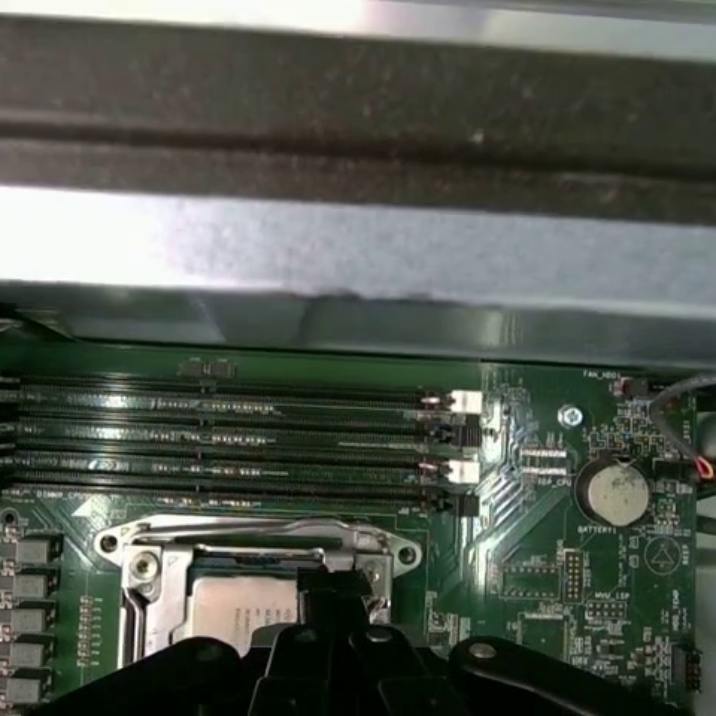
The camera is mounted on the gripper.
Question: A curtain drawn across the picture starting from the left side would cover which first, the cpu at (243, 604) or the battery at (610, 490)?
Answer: the cpu

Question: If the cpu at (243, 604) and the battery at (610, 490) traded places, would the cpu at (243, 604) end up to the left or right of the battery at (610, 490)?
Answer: right

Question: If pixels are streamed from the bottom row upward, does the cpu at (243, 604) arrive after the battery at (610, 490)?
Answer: no

